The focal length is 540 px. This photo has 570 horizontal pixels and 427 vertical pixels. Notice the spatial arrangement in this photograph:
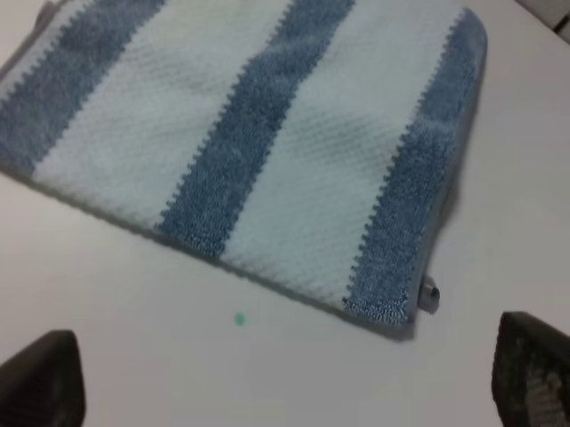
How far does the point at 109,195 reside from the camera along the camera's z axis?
1.247ft

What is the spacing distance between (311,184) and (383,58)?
5.10 inches

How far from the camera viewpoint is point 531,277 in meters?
0.43

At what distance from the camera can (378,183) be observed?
412 mm

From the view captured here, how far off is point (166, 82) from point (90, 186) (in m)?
0.10

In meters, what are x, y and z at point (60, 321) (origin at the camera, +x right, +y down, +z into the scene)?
(-0.147, 0.070, 0.355)

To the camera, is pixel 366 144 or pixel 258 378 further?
pixel 366 144

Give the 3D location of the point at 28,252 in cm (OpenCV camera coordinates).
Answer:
(-17.3, 2.6, 36.6)

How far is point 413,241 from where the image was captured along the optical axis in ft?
1.31

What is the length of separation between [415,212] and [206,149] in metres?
0.16

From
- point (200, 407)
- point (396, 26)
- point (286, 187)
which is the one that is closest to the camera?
point (200, 407)

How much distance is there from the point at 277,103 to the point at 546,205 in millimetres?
238

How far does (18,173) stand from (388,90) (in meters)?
0.28

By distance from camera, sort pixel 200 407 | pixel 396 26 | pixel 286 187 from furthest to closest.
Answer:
pixel 396 26
pixel 286 187
pixel 200 407

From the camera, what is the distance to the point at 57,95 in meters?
0.40

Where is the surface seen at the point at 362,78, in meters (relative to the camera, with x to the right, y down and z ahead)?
(0.061, -0.108, 0.438)

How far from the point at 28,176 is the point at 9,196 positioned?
0.02 metres

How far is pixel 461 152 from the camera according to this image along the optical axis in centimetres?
45.7

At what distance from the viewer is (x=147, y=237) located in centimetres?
38.3

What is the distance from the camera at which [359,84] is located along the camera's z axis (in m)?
0.43

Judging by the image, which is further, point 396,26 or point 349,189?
point 396,26

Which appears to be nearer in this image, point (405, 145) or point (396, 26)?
point (405, 145)

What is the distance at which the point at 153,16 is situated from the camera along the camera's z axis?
0.44m
